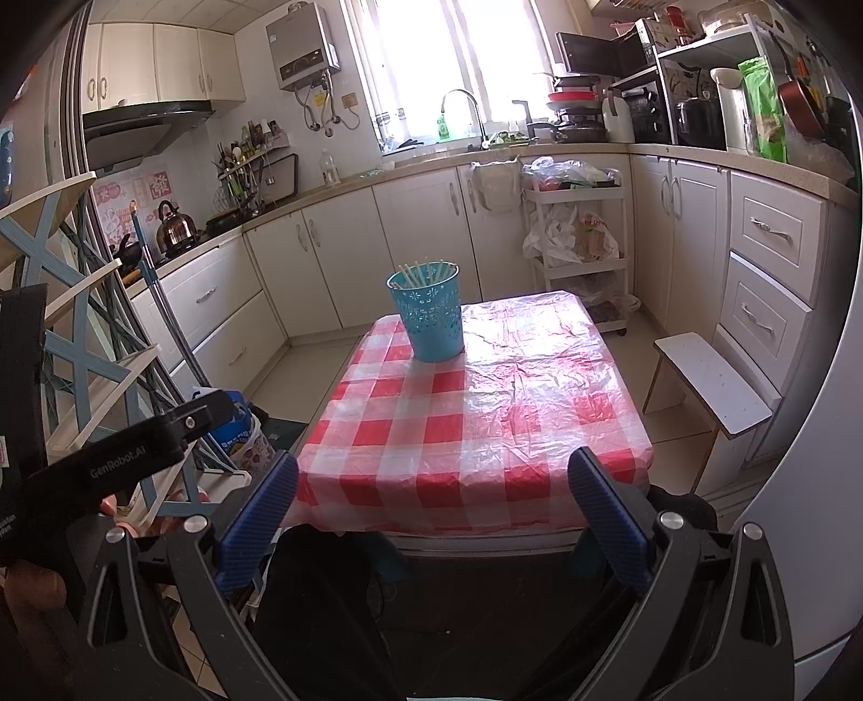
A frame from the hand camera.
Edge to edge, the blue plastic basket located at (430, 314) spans 10.8 centimeters.
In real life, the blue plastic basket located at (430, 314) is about 19.7 centimeters long.
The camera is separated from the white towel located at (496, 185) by 109.4 centimeters.
